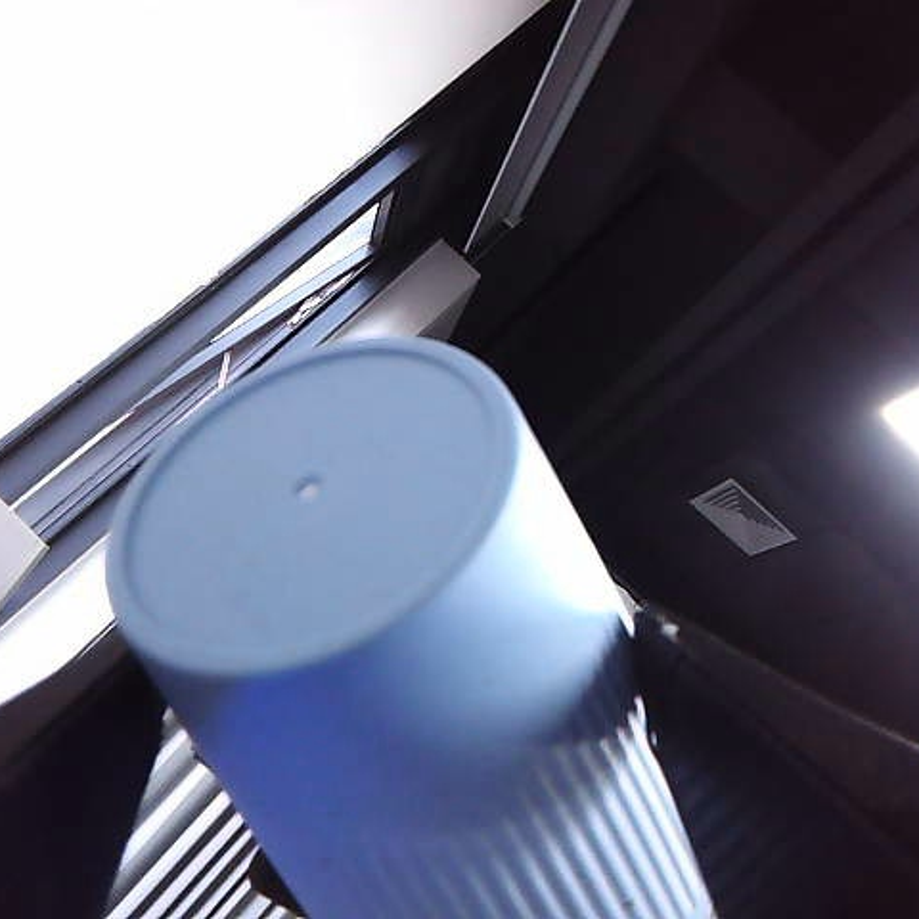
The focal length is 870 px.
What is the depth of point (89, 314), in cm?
149.6
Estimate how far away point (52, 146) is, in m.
1.135
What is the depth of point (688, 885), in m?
0.125
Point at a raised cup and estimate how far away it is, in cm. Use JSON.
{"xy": [353, 634], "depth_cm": 9.3}
